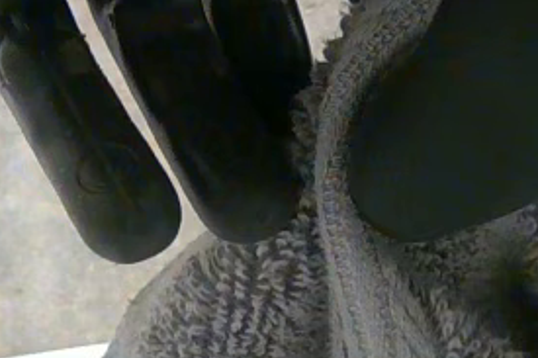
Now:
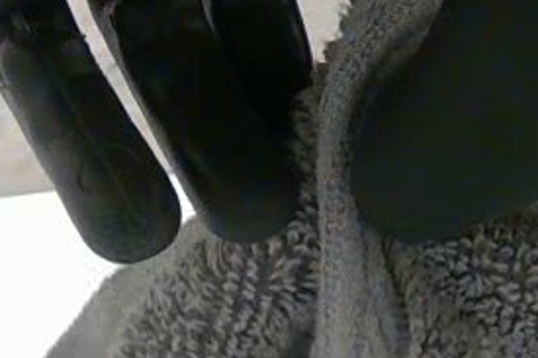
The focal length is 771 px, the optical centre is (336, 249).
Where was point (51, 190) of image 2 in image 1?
hidden
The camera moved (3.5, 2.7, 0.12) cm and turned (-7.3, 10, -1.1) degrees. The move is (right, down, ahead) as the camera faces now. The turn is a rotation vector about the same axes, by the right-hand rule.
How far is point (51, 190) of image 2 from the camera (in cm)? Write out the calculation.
Match in image 1: hidden, so can't triangulate
Estimated depth ≈ 64.8 cm
